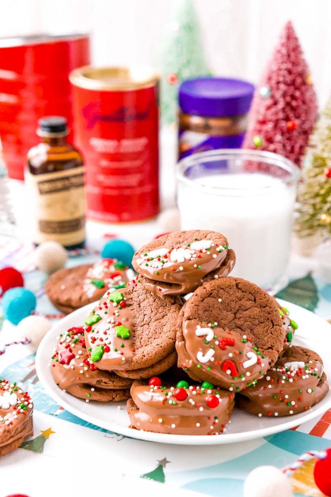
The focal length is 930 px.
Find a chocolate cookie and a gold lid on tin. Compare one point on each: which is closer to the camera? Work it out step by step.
Chocolate cookie: pixel (229, 334), depth ≈ 58.2 cm
Gold lid on tin: pixel (114, 77), depth ≈ 86.2 cm
Comparison: 58.2 < 86.2
Closer: chocolate cookie
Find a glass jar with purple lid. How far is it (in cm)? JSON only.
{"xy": [212, 114], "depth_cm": 83.6}
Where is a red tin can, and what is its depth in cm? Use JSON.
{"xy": [118, 141], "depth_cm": 82.8}
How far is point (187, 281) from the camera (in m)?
0.596
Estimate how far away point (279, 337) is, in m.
0.595
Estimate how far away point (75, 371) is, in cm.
59.8
